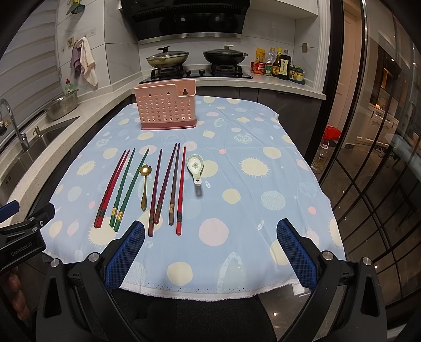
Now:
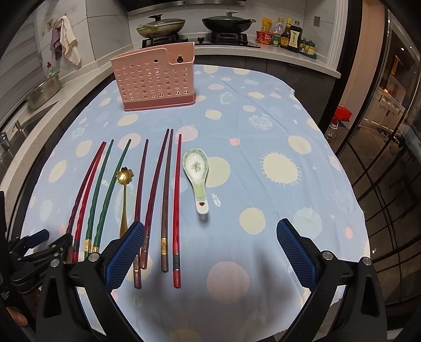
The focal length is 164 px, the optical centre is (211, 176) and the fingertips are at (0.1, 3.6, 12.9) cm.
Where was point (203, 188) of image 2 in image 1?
[200, 177]
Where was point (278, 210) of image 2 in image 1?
[250, 191]
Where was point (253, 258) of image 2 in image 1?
[231, 218]
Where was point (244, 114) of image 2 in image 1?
[231, 133]
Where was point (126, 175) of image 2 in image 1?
[147, 169]
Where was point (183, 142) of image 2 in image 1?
[186, 152]
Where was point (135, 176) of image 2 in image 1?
[153, 171]
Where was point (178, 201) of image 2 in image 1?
[182, 184]
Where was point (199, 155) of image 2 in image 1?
[197, 158]
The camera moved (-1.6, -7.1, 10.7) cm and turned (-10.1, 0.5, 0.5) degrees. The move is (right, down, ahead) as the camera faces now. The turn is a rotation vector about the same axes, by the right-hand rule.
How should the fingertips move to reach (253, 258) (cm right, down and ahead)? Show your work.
Match in image 1: (231, 218)
Lens distortion: too large to triangulate
Depth: about 16.2 cm
Right of the camera: about 4.7 cm
Down from the camera: about 9.2 cm
From the fingertips = (right, down, depth) - fingertips = (4.7, 9.2, 16.2) - (0.1, 3.6, 12.9) = (4.6, 5.6, 3.3) cm
Would the fingertips close on that exact spot? no
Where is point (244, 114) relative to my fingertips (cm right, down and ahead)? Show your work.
Match in image 1: (231, 133)
Lens distortion: small
Without the rotation = (231, 133) rotated by (10.1, -0.5, -0.5) degrees = (230, 100)
Shift in x = 230 - 244 = -14 px
Pixels from centre = 230 - 211 = 19 px
Depth = (focal length * move right - pixels from centre * move ahead) / shift = (164 * (-1.6) - 19 * 10.7) / (-14) = (-262.4 - 203.3) / (-14) = -465.7 / (-14) = 33.3 cm
Right of the camera: about 7.0 cm
Down from the camera: about -13.5 cm
From the fingertips = (right, down, depth) - fingertips = (7.0, -13.5, 33.3) - (0.1, 3.6, 12.9) = (6.9, -17.1, 20.4) cm
Would the fingertips close on that exact spot? no
